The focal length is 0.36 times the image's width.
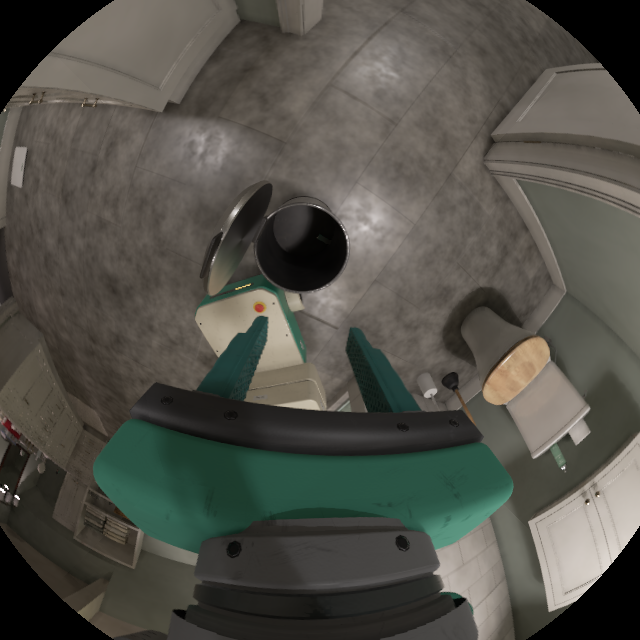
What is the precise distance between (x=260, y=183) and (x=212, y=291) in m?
0.21

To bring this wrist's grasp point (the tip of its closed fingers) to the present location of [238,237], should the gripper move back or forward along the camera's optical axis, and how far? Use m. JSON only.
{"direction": "forward", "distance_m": 0.171}

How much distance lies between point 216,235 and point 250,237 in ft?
0.71

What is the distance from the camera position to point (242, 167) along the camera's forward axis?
698 mm

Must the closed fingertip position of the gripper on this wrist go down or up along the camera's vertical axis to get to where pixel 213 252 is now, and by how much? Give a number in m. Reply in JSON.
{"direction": "up", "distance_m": 0.110}

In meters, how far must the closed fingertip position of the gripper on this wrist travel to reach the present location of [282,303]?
0.63

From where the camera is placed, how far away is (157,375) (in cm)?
128.7

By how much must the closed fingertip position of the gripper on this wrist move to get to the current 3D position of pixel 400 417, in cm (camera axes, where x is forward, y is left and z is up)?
(-13.1, -4.1, -2.4)

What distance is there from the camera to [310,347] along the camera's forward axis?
3.898 ft

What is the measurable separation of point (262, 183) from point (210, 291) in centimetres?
21.0

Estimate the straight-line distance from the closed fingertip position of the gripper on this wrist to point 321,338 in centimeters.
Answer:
95.5

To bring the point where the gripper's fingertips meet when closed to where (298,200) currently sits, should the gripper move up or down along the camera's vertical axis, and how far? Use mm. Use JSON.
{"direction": "up", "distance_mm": 353}

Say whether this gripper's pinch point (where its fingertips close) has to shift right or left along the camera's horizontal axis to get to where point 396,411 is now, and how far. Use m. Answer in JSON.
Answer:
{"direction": "right", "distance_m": 0.046}

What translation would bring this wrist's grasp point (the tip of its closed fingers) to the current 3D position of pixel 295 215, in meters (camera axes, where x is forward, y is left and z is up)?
(0.590, 0.081, 0.406)

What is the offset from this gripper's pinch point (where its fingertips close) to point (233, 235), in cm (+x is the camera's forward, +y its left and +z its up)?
(13.1, 13.0, 15.1)

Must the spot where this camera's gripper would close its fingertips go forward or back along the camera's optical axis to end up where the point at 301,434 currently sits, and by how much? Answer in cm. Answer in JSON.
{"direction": "back", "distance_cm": 14.4}

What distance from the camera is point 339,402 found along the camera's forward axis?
1.38 metres

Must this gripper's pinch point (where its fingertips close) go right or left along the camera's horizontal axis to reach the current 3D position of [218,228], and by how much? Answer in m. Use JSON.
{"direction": "left", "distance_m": 0.139}

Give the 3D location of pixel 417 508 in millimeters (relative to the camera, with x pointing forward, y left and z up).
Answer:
(39, -24, -46)

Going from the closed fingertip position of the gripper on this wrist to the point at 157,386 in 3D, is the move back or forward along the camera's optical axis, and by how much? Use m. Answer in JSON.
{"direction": "back", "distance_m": 0.140}
